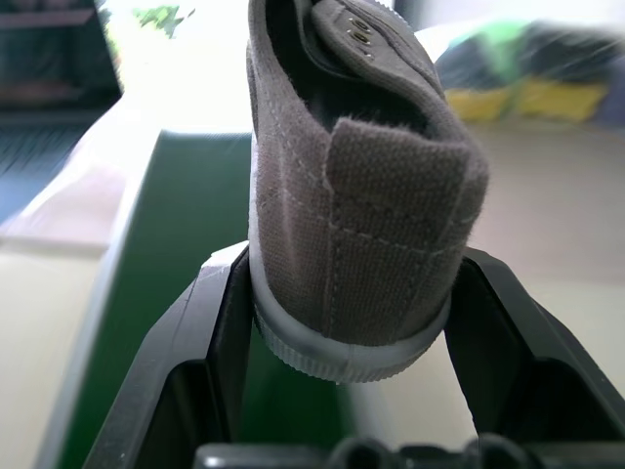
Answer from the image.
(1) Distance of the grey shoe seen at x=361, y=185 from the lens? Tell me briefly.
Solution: 2.2 inches from the camera.
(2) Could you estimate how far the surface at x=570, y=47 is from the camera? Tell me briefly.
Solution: Somewhere near 12.2 inches.
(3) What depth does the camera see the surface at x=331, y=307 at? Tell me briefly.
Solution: Close to 2.6 inches.
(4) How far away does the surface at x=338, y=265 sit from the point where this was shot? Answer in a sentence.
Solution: It's about 2.4 inches away.
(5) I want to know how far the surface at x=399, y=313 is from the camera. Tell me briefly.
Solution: 2.7 inches or so.
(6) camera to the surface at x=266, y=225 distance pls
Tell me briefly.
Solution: Maybe 2.8 inches.
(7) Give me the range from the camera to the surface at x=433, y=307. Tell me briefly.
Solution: 2.8 inches from the camera.
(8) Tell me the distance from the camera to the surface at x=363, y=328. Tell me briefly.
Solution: Approximately 2.7 inches.
